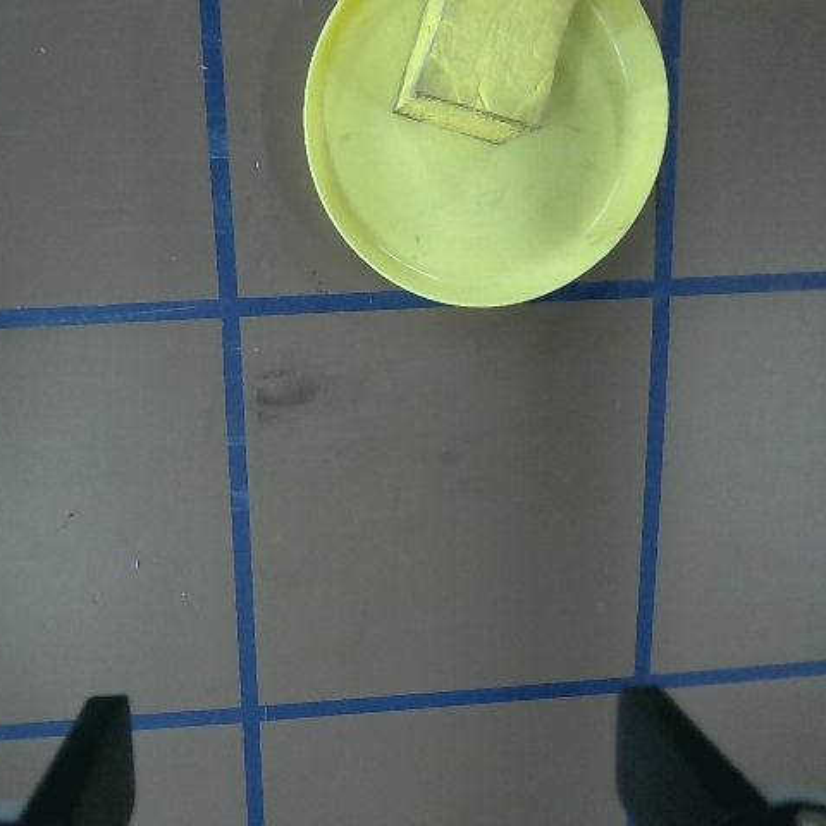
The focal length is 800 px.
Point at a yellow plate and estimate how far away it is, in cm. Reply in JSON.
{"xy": [467, 222], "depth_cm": 42.0}
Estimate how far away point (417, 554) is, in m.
0.460
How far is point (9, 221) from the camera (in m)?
0.406
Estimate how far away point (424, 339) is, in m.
0.434
